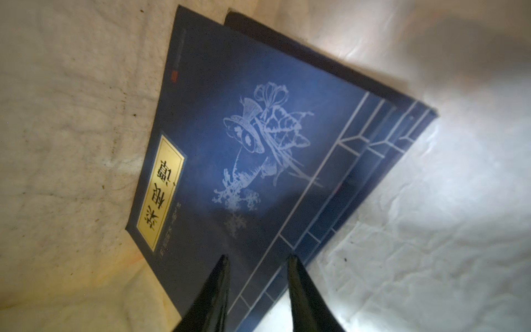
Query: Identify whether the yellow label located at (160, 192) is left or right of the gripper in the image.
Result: Easy: left.
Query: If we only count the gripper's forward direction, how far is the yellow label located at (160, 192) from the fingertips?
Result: 0.068 m from the fingertips.
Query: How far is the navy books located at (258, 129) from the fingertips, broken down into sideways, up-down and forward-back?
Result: I'd say 0.002 m to the left, 0.056 m up and 0.041 m forward.
